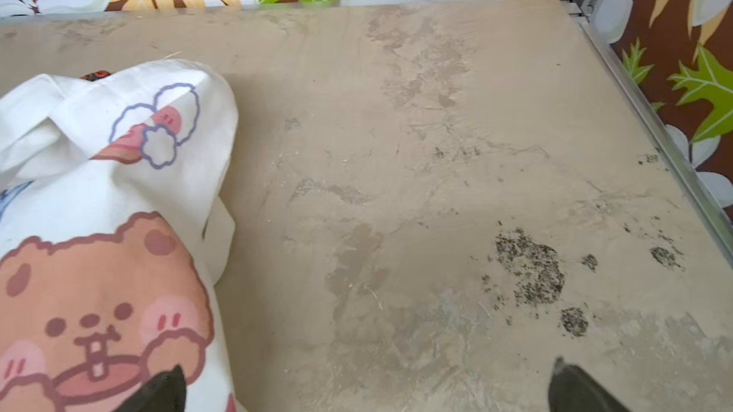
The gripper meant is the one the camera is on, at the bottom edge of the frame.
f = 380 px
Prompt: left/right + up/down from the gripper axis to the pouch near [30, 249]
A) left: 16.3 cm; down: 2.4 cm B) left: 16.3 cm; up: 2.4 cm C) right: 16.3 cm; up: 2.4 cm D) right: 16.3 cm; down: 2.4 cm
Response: A) left: 16.3 cm; down: 2.4 cm

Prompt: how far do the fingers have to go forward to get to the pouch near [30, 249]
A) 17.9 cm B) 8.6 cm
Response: B) 8.6 cm

